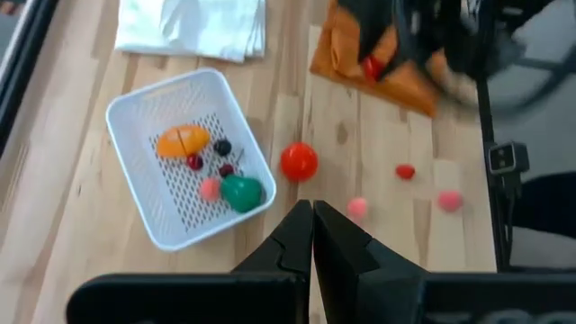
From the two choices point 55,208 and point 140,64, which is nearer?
point 55,208

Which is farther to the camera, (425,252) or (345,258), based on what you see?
(425,252)

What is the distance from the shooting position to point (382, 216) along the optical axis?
1.442 ft

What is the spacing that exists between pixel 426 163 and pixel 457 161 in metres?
0.06

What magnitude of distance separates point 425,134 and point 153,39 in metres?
0.47

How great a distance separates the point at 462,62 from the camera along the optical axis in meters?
0.24

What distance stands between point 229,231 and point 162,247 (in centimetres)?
10.9

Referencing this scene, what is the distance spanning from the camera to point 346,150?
459mm

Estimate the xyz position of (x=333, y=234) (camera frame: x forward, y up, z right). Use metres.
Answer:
(0.077, -0.018, 0.012)

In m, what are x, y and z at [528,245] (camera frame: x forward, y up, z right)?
(0.459, -0.128, 0.380)

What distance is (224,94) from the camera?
0.40 meters

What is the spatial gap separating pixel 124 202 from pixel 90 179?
0.189ft

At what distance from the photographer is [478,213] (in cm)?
46.2

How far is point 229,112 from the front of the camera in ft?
1.39

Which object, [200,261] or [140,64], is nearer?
[200,261]

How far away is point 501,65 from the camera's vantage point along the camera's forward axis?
0.23 m

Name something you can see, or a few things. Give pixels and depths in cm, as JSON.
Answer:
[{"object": "red ball", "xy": [299, 162], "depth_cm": 40.6}]

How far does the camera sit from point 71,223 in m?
0.38
